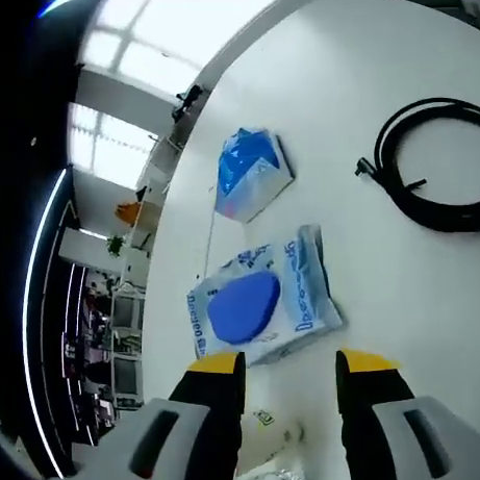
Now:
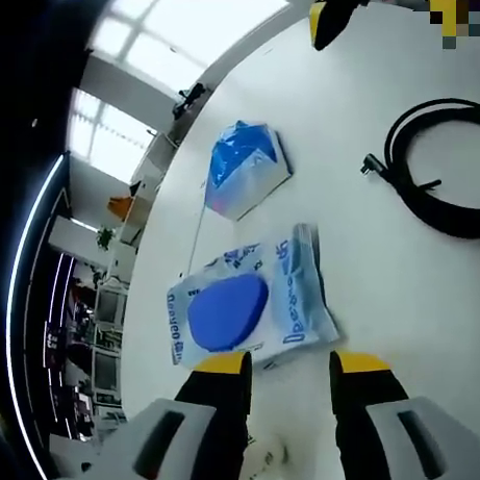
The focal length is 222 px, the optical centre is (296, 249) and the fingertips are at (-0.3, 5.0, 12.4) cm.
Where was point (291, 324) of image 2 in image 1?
[300, 314]
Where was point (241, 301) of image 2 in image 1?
[256, 297]
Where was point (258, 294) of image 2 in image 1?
[272, 289]
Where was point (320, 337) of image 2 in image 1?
[325, 324]
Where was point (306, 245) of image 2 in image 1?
[310, 244]
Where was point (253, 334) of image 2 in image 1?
[269, 326]
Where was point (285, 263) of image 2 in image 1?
[294, 261]
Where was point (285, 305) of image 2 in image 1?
[295, 298]
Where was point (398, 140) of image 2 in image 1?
[387, 142]
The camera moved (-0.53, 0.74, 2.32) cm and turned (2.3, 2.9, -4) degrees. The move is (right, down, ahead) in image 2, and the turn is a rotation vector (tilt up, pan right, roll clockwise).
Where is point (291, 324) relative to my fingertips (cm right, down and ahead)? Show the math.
Same point in image 1: (300, 314)
Lens distortion: small
Corrected for the turn = (300, 314) rotated by (-2.3, -2.9, 4) degrees = (284, 324)
Shift in x = 284 − 291 = -7 px, too small to triangulate
Depth ≈ 15.5 cm
Right of the camera ≈ -0.4 cm
Down from the camera ≈ 5.4 cm
Offset = (right, down, depth) − fingertips = (-0.4, 5.4, 15.5) − (-0.3, 5.0, 12.4) = (-0.1, 0.4, 3.1) cm
Between the fingers? no
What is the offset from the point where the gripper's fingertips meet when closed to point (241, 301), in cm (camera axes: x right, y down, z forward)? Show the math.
Same point in image 1: (256, 297)
Lens distortion: small
Corrected for the turn = (256, 297) rotated by (-2.3, -2.9, 4) degrees = (240, 304)
Shift in y = 304 − 301 = 3 px, too small to triangulate
Depth ≈ 19.7 cm
Right of the camera ≈ -5.2 cm
Down from the camera ≈ 4.8 cm
Offset = (right, down, depth) − fingertips = (-5.2, 4.8, 19.7) − (-0.3, 5.0, 12.4) = (-4.9, -0.2, 7.3) cm
Between the fingers? no
